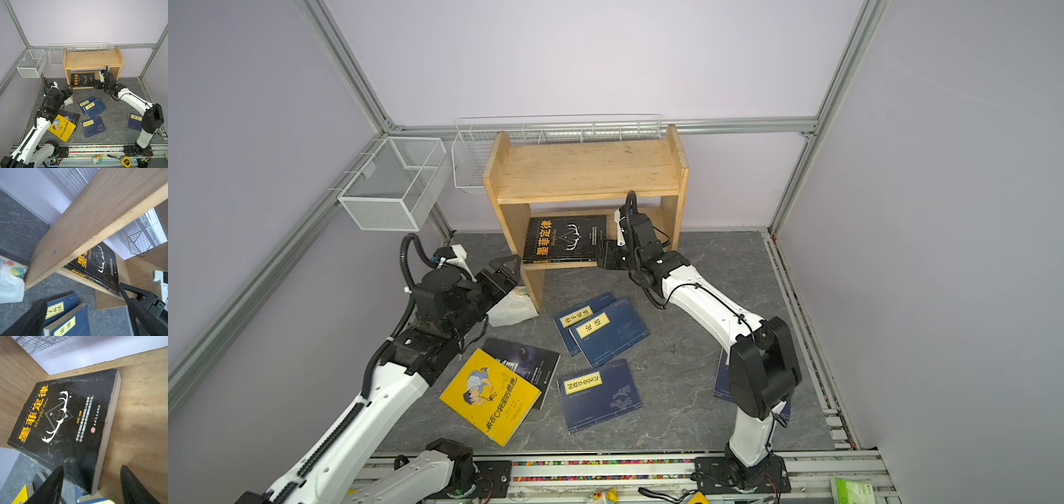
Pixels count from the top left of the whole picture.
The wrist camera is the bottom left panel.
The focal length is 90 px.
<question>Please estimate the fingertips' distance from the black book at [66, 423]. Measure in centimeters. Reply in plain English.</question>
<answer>Around 7.3 centimetres to the black book at [66, 423].</answer>
